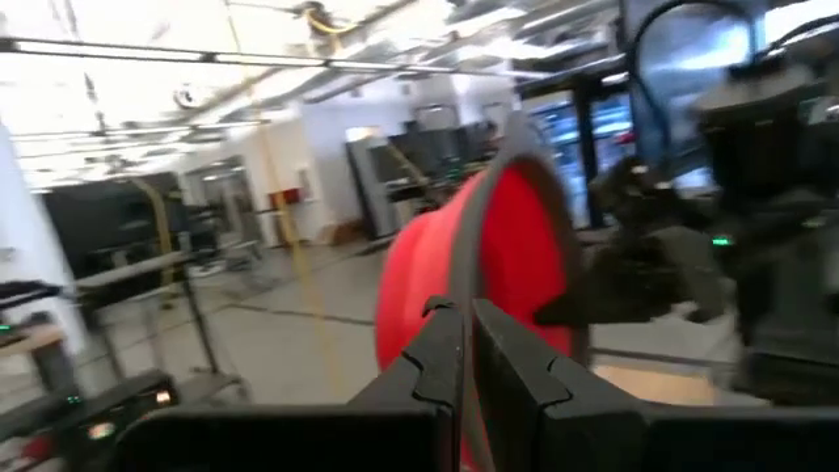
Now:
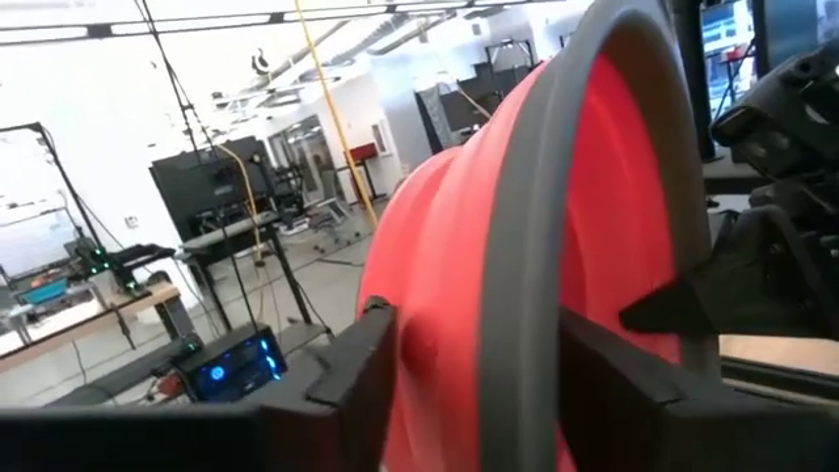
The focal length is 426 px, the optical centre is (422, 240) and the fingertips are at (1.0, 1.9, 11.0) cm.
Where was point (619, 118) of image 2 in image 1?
[519, 199]
